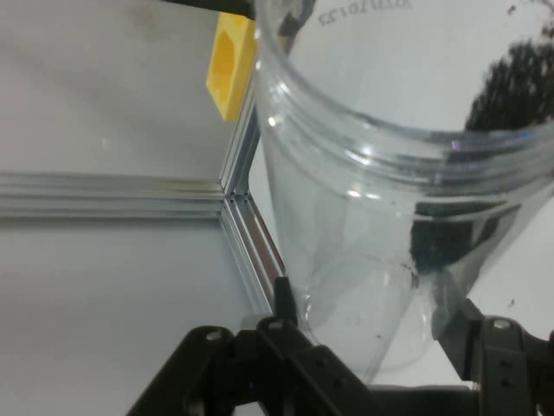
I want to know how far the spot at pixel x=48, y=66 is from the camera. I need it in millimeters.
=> around 1282 millimeters
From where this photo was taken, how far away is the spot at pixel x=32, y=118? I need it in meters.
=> around 1.122 meters
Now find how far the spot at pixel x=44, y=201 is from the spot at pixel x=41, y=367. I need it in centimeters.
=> around 30.3 centimeters
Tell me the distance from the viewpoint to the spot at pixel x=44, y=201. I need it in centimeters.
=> around 89.6 centimeters
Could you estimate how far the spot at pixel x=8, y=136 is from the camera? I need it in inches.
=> around 41.5 inches
